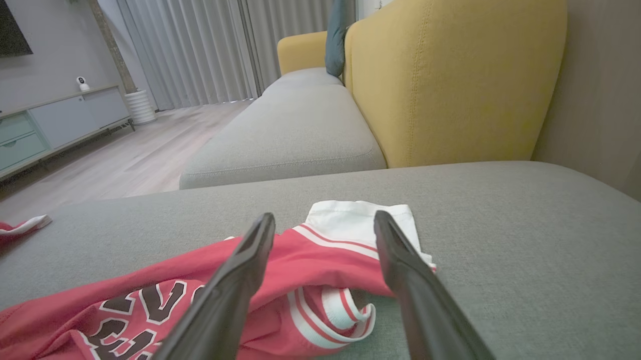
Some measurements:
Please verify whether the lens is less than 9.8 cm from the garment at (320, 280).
no

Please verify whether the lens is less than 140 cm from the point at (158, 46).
no

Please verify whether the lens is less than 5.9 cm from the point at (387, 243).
no

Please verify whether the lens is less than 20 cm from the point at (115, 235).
no

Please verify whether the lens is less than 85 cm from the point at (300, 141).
yes

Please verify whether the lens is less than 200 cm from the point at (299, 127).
yes

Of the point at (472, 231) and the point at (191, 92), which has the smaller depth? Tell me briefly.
Should be the point at (472, 231).

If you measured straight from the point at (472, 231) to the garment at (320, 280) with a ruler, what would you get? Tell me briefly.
19.2 cm or so.

